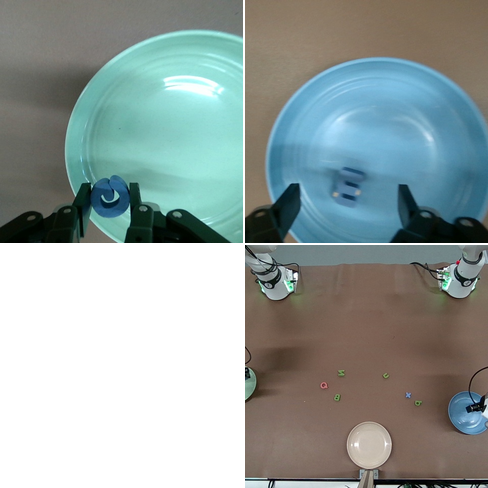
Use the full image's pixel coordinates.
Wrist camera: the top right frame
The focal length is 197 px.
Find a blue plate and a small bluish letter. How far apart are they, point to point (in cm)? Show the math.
Blue plate: pixel (400, 121), depth: about 18.6 cm
Small bluish letter: pixel (348, 187), depth: about 19.4 cm
Difference in the image plane: about 8.2 cm
Depth difference = 19.4 - 18.6 = 0.8 cm
Straight-line distance = sqrt(difference in the image plane^2 + depth difference^2) = sqrt(8.2^2 + 0.8^2) = 8.2 cm
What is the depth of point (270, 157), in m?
0.175
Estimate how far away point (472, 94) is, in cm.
18.6
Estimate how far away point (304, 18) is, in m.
0.183
